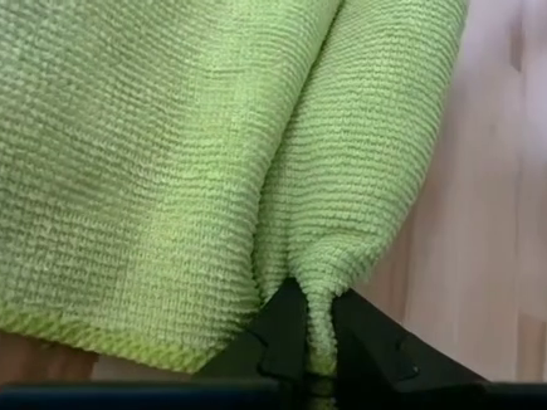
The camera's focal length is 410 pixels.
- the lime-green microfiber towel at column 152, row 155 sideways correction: 4 centimetres left
